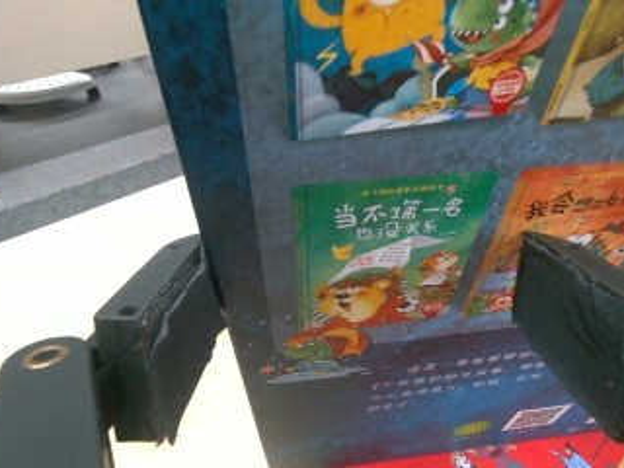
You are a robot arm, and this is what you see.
The cover @ (x=396, y=242) sits 8.9 cm from the camera.
As the crow flies, the point at (x=346, y=104) to the cover @ (x=396, y=242) is 3.4 cm.
The point at (x=424, y=207) lies at roughly 8.3 cm from the camera.
Of the point at (x=41, y=36) and the point at (x=135, y=71), the one sitting further away is the point at (x=135, y=71).
